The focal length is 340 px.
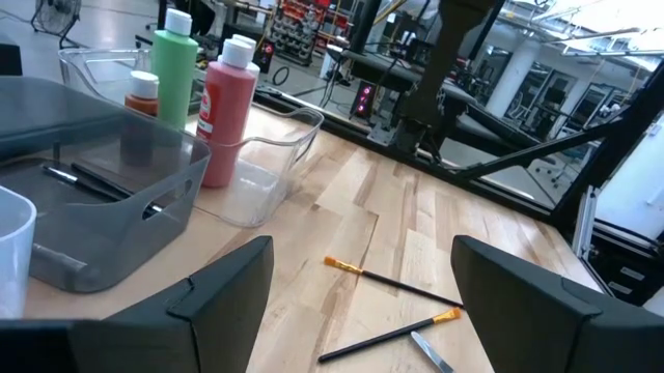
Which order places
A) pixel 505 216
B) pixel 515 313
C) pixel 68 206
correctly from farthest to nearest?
pixel 505 216 > pixel 68 206 > pixel 515 313

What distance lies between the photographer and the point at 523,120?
12.812 feet

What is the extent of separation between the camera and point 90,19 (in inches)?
139.90

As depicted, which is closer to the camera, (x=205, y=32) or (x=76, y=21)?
(x=76, y=21)

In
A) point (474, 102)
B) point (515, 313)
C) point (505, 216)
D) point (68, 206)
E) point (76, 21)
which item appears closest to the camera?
point (515, 313)

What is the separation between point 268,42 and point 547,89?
3.228m

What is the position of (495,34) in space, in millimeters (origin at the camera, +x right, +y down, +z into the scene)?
(1844, -1787, 3830)

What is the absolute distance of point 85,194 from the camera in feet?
1.019

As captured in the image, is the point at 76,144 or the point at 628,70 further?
the point at 628,70

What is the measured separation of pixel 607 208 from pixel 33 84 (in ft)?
13.733

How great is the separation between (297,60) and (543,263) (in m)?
4.158

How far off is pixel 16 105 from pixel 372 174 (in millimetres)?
477

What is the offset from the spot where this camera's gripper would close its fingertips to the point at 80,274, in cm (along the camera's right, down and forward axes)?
(-17.8, 3.7, 11.0)

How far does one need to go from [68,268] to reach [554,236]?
732 millimetres

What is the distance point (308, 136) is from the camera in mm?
362

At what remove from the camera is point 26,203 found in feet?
0.555

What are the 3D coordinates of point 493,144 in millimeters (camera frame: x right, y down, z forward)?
(513, -147, 1085)

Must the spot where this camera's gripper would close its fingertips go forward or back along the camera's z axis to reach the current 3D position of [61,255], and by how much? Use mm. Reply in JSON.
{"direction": "forward", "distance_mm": 100}

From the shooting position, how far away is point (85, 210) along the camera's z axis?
19.3 cm

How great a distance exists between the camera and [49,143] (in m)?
0.340

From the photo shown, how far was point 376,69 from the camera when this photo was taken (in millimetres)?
1057

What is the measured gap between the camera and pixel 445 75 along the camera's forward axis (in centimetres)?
60.3

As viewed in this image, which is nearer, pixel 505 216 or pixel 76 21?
pixel 505 216

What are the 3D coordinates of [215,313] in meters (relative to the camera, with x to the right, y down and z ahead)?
(-0.023, 0.024, 0.066)

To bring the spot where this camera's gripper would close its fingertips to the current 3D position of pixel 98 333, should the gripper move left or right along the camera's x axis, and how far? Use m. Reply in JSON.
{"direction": "left", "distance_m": 0.037}

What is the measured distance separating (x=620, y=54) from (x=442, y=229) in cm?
426.1

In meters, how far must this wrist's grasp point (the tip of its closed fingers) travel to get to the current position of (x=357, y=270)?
0.245
